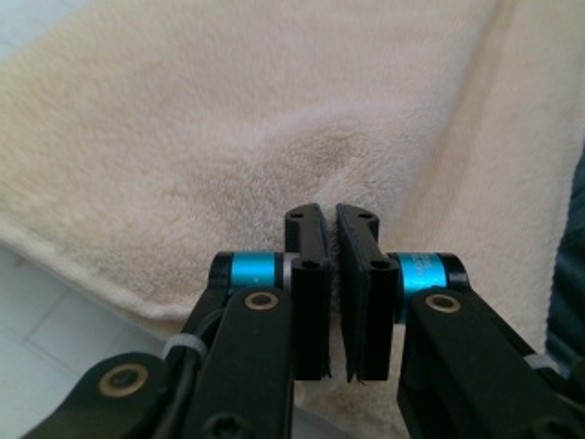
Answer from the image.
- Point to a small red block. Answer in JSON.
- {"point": null}
